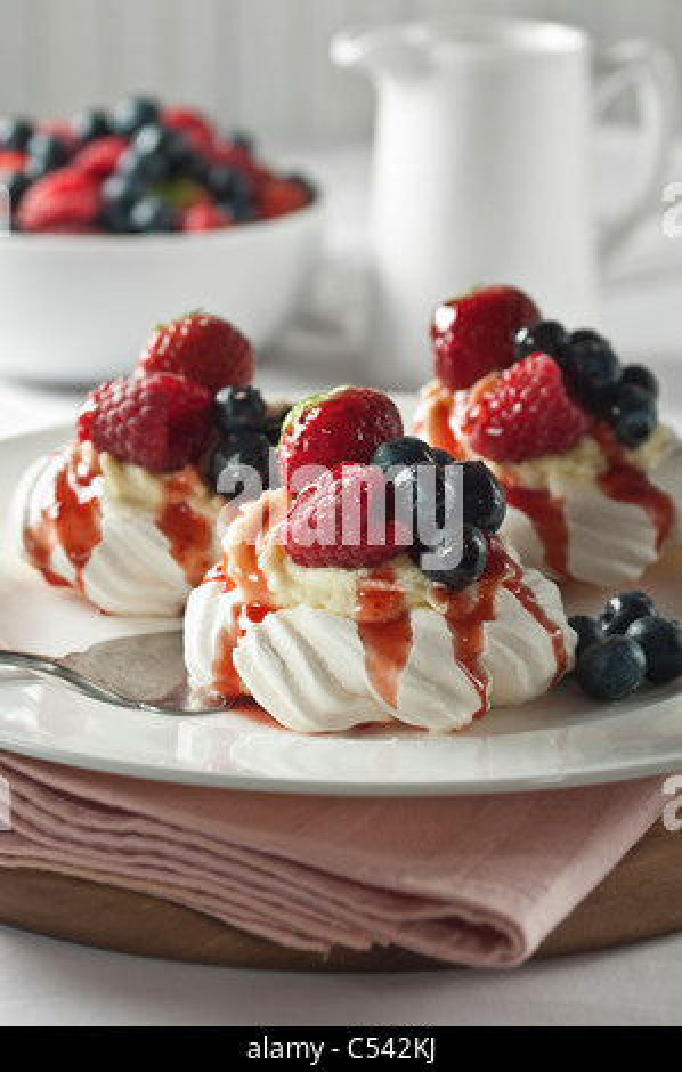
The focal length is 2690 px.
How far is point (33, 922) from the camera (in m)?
0.540
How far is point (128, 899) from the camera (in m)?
0.529
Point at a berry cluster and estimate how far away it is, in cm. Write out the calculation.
Pixel: (382, 491)
Endpoints: (281, 436), (489, 550)
Size in pixels = sqrt((489 - 281)**2 + (550 - 436)**2) = 237 px
Physical size ~ 4.9 cm
Distance from the camera = focal length * physical size / size in pixels = 2690 * 4.9 / 237 = 55.6 cm
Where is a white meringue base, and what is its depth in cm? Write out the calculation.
Pixel: (336, 662)
Endpoints: (185, 658), (569, 667)
Size in pixels = sqrt((569 - 185)**2 + (667 - 658)**2) = 384 px
Physical size ~ 8.0 cm
Distance from the camera = focal length * physical size / size in pixels = 2690 * 8.0 / 384 = 56.0 cm
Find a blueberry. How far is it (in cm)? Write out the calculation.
Pixel: (482, 498)
Endpoints: (473, 461), (491, 530)
Size in pixels = sqrt((491 - 473)**2 + (530 - 461)**2) = 71 px
Physical size ~ 1.5 cm
Distance from the camera = focal length * physical size / size in pixels = 2690 * 1.5 / 71 = 56.8 cm
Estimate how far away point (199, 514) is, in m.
0.632
